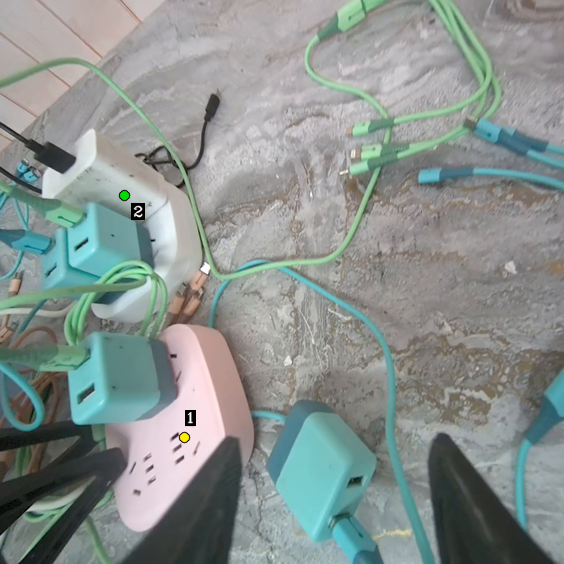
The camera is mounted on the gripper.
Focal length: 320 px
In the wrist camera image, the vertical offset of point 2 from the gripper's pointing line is 0.026 metres up.
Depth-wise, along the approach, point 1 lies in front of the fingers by 0.067 metres.
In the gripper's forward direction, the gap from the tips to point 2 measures 0.171 metres.
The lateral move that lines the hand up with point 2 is 0.144 metres to the left.
